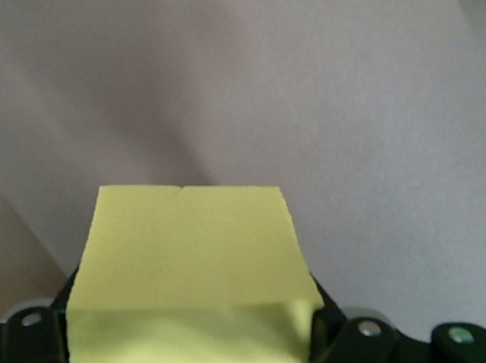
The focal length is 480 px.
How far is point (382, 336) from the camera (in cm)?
11.2
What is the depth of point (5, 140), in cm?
27.8
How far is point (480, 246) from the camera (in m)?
0.29
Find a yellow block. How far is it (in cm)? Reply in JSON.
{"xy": [193, 300], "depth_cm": 11.2}
